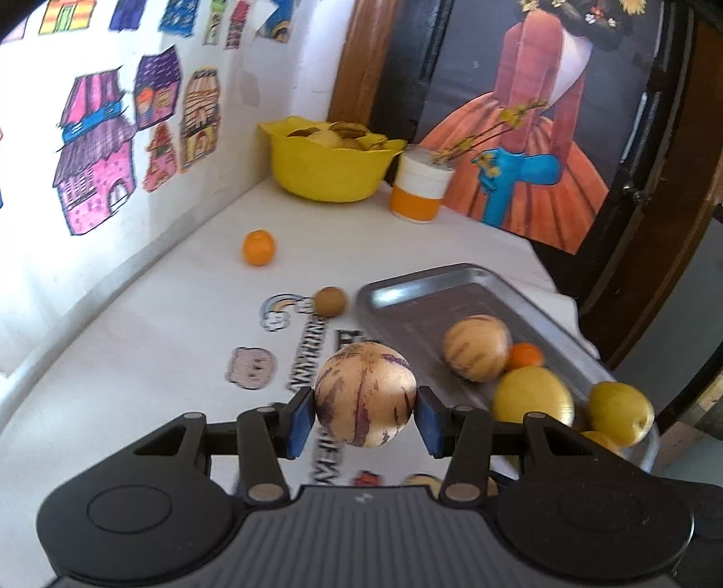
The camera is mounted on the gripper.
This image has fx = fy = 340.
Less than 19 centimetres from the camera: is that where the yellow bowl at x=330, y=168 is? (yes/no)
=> No.
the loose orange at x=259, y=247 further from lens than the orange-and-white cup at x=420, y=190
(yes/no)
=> No.
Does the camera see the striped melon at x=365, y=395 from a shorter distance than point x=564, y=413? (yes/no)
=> Yes.
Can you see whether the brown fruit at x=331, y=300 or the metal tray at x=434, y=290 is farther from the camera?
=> Looks like the metal tray.
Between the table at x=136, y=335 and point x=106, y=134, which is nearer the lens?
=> The closer one is point x=106, y=134.
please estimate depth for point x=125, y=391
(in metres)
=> I'd say 0.167 metres.
